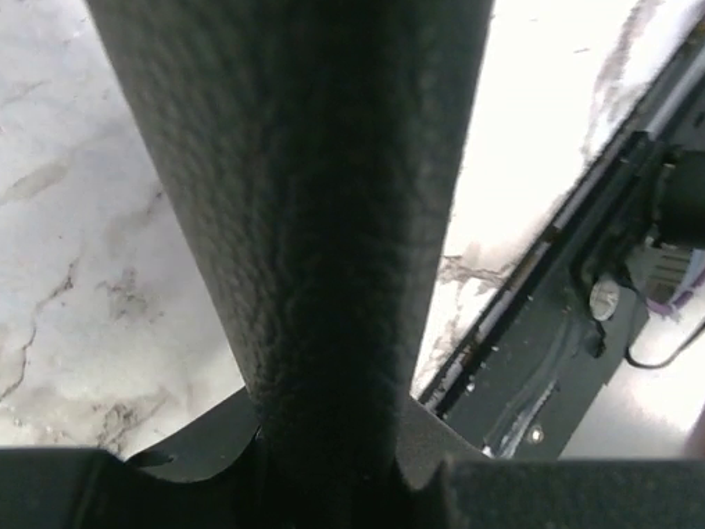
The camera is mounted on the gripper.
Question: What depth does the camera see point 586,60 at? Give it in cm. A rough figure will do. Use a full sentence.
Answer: The distance between the lens and point 586,60 is 29 cm.

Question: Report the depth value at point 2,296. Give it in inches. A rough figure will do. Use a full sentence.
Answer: From the lens, point 2,296 is about 6 in away.

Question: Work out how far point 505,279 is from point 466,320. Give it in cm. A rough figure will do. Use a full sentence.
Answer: The straight-line distance between point 505,279 and point 466,320 is 3 cm.

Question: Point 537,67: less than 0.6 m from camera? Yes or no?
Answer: yes

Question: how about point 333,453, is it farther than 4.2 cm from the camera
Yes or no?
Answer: yes

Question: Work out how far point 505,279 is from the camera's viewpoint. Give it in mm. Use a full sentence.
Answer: Point 505,279 has a depth from the camera of 291 mm.

